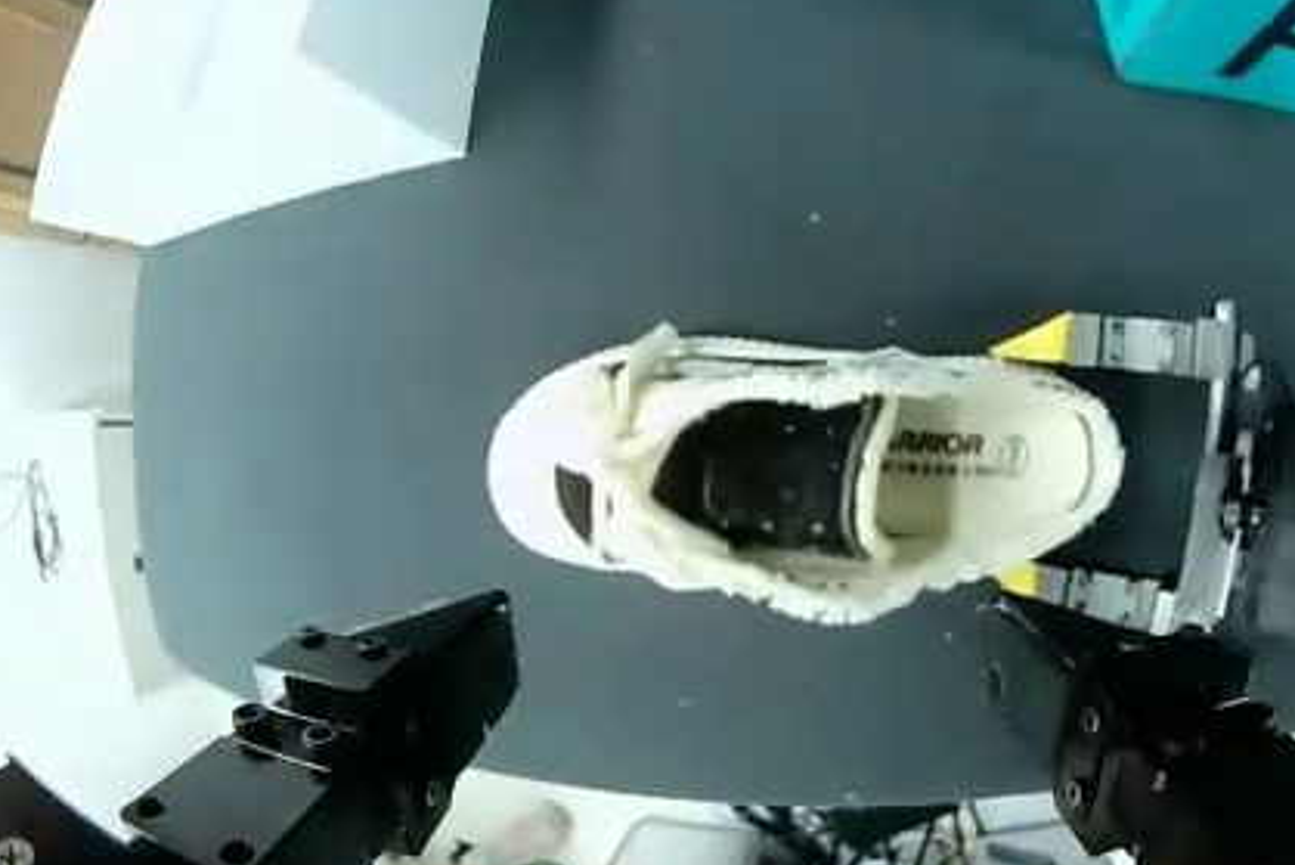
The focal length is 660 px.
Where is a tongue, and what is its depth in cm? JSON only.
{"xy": [766, 475], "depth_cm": 23.0}
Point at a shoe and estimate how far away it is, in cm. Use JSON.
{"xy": [828, 485], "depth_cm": 21.6}
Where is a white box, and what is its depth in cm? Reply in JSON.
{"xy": [283, 32], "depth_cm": 19.0}
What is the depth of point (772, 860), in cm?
87.2
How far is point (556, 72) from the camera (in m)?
0.323
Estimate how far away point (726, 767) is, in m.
0.290
